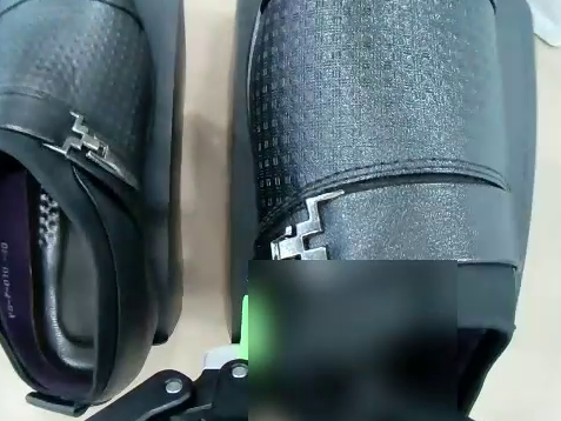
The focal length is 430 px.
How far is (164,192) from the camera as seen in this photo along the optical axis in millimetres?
240

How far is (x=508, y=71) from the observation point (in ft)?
0.826

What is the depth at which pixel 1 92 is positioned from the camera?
0.153 m

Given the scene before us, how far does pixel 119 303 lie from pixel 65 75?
0.107 meters

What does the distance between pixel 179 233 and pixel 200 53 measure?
0.149 metres

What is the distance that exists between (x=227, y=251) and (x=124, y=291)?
0.488 feet

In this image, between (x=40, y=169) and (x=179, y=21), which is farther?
(x=179, y=21)

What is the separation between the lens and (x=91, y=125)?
17.2 cm

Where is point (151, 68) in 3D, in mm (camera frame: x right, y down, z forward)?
(-71, -78, 218)

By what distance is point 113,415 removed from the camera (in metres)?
0.090

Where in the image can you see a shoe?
(380, 108)

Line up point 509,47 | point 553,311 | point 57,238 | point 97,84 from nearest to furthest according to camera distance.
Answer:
point 97,84, point 57,238, point 509,47, point 553,311

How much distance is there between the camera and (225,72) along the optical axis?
1.082 feet

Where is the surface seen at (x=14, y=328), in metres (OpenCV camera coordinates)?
(-0.128, 0.058, 0.171)

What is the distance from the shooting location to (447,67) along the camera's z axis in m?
0.110

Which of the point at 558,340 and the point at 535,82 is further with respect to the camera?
the point at 558,340

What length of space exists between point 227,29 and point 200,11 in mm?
31

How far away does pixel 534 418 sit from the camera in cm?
34.1
